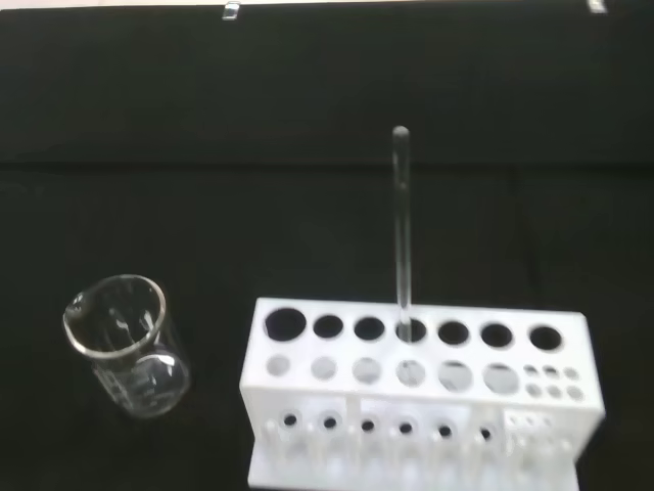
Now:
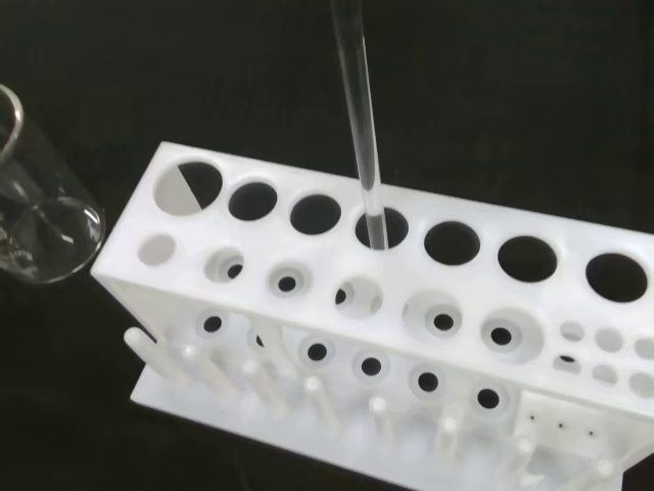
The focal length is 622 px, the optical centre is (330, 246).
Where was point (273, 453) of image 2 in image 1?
out of view
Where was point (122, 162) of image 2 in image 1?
[190, 320]
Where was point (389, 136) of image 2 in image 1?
[375, 276]
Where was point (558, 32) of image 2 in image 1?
[464, 197]
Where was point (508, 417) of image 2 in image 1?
[500, 443]
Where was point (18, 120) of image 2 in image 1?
[162, 301]
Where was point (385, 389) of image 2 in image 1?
[419, 440]
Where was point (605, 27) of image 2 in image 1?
[492, 190]
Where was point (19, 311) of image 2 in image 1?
[143, 438]
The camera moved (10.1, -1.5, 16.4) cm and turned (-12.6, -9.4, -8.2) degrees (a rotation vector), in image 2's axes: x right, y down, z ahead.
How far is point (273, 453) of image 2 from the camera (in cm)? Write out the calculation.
Same point in image 1: out of view, so can't triangulate
Estimated depth: about 29.8 cm
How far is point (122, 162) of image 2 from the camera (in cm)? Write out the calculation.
Same point in image 1: (190, 320)
Lens distortion: small
Without the rotation = (190, 320) rotated by (12.6, 9.4, 8.2) degrees = (295, 170)
Shift in x = 295 - 122 = 173 px
Pixels from centre = 295 - 330 = -35 px
Depth = (focal length * move right - pixels from centre * move ahead) / shift = (622 * 10.1 - (-35) * 16.4) / 173 = (6282.2 - (-574)) / 173 = 6856.2 / 173 = 39.6 cm
